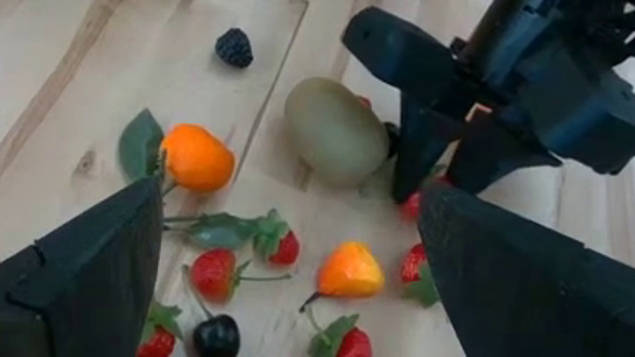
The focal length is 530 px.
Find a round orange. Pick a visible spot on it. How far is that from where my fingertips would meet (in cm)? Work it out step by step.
Where the fingertips would meet: at (294, 202), depth ≈ 11.0 cm
Round orange: at (201, 162), depth ≈ 28.6 cm
Ahead = object depth - fingertip depth = 28.6 - 11.0 = 17.6 cm
Right of the fingertips ≈ -3.3 cm
Down from the fingertips ≈ 0.9 cm
Straight-line distance = √(ahead² + right² + down²) = √(17.6² + (-3.3)² + 0.9²) = 17.9 cm
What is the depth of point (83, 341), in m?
0.068
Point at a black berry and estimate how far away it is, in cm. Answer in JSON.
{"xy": [234, 45], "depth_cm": 35.7}
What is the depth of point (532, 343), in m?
0.072
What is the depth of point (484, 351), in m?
0.084
